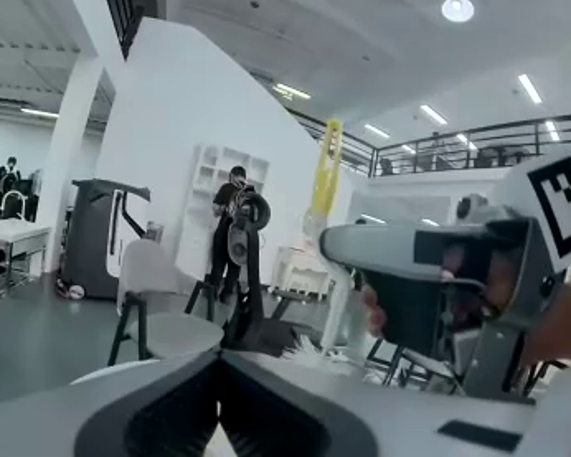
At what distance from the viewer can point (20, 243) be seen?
4.123ft

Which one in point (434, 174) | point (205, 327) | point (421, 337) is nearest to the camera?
point (421, 337)

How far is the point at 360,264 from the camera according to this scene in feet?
0.55

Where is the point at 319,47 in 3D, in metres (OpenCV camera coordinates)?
(1.095, -4.694, 5.811)

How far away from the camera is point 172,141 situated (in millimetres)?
3015

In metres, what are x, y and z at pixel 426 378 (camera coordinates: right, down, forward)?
(1.412, 1.394, 2.130)

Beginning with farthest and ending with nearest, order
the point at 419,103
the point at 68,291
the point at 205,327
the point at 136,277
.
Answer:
the point at 419,103, the point at 68,291, the point at 205,327, the point at 136,277

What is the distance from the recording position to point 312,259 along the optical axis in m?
3.70

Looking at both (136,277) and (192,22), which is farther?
(192,22)

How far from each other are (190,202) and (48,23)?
2.73 m

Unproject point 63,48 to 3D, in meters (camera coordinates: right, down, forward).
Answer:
(-2.530, -2.284, 1.833)

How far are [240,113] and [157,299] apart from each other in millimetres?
2788

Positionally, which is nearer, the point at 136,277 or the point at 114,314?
the point at 136,277

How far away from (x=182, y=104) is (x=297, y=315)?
327.8cm

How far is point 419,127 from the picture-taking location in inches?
325.75

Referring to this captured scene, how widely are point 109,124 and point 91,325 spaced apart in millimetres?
2702

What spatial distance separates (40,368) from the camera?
776mm

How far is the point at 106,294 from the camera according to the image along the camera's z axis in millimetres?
1756

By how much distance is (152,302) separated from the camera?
2157mm

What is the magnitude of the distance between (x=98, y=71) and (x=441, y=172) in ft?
18.68

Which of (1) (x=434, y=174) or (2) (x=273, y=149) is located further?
(1) (x=434, y=174)

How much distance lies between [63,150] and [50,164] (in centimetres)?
19.1

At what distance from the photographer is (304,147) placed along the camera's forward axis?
3914 millimetres
